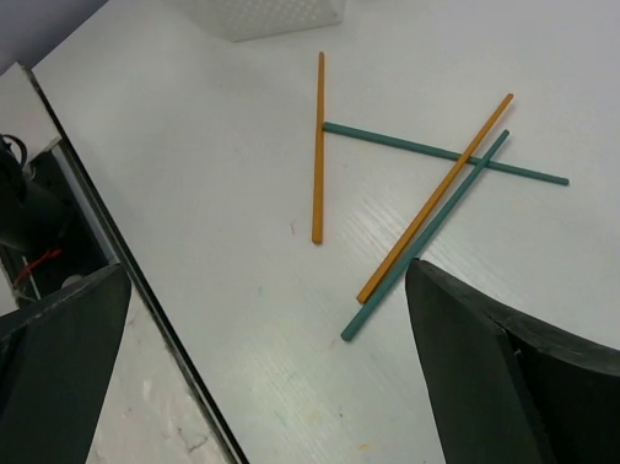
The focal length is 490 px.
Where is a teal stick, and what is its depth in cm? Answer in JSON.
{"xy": [421, 241], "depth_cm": 33.7}
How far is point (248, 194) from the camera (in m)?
0.41
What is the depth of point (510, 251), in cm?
31.6
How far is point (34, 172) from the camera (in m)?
0.52
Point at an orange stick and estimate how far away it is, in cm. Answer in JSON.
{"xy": [451, 176], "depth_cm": 34.6}
